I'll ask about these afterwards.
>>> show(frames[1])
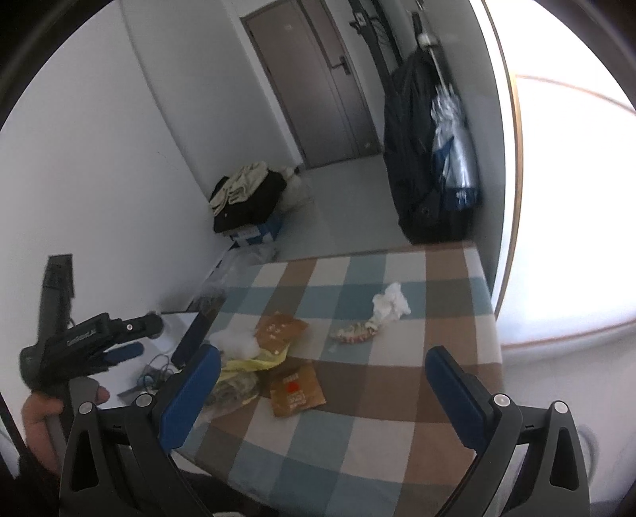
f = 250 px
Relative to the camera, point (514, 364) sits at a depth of 486 mm.
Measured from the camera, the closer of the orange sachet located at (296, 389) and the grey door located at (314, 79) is the orange sachet.
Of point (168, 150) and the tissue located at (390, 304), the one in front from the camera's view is the tissue located at (390, 304).
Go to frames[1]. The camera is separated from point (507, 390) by 463 mm.
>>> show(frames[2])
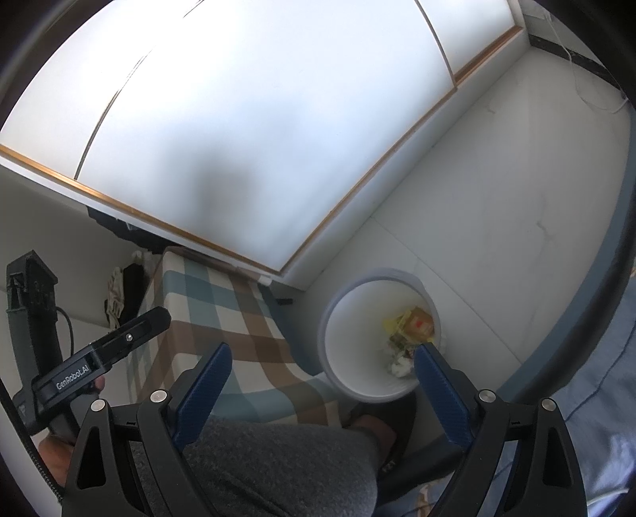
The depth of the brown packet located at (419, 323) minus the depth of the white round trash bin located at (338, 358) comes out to 74 mm.
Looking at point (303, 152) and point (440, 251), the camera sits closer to point (303, 152).
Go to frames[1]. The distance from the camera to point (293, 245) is 1390 mm.
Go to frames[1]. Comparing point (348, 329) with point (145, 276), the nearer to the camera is point (348, 329).
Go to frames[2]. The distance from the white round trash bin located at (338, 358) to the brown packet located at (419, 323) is 193 mm.
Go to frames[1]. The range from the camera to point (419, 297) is 306 mm.
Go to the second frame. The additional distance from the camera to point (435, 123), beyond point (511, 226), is 105 mm.
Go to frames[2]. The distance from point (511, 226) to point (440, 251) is 194 mm.
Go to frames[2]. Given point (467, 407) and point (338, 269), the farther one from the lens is point (338, 269).
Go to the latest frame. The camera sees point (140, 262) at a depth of 1477 mm.
